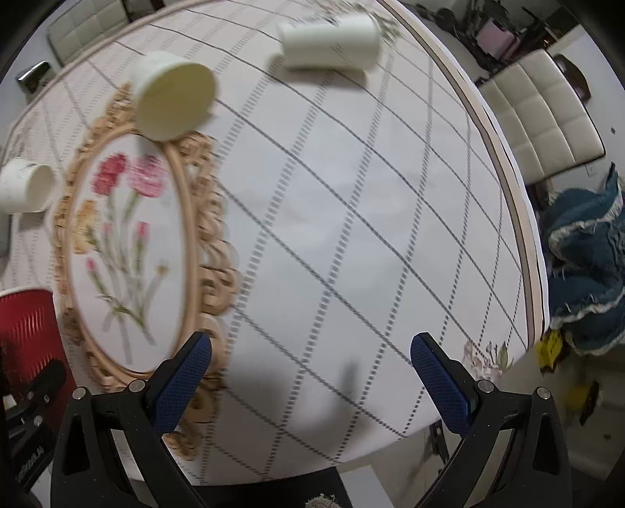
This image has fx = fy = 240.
The image puts the point at [341, 213] at a depth of eighteen centimetres.
The point at [404, 149] appears at a camera distance of nineteen centimetres.
From the look of it, the point at [386, 354] is eighteen centimetres from the camera.
